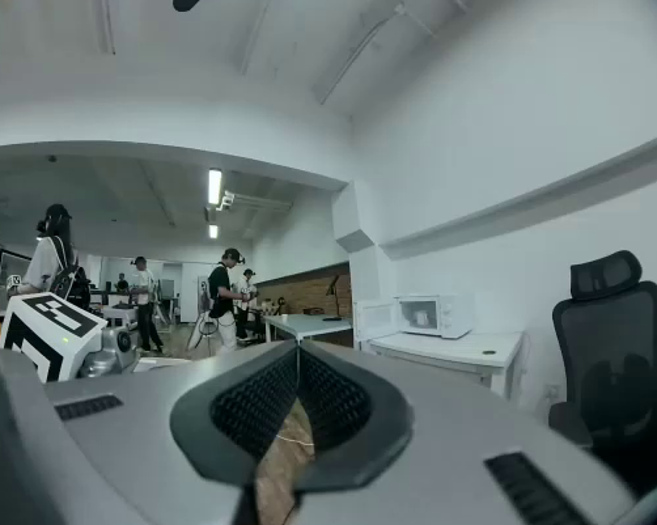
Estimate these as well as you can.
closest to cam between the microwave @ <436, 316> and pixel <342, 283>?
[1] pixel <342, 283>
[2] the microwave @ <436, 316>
[2] the microwave @ <436, 316>
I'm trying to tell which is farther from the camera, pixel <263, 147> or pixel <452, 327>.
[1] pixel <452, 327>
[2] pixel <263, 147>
[2] pixel <263, 147>
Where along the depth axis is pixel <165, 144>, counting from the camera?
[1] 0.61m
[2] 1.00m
[2] 1.00m
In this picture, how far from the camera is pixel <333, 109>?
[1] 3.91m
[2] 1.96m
[2] 1.96m
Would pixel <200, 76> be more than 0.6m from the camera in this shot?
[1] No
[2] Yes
[2] Yes
